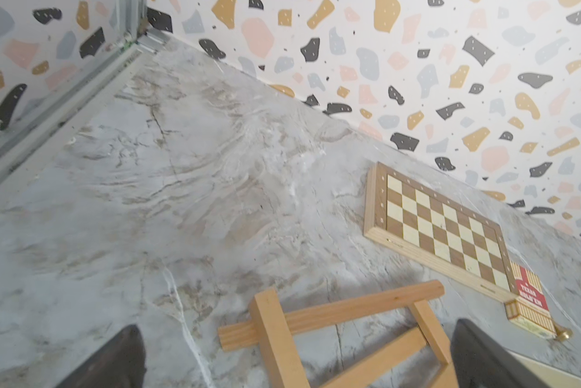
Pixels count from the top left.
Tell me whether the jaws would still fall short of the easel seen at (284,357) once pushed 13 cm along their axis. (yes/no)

no

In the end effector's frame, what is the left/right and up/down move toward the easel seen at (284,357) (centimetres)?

1.4 cm to the left / 16.3 cm down

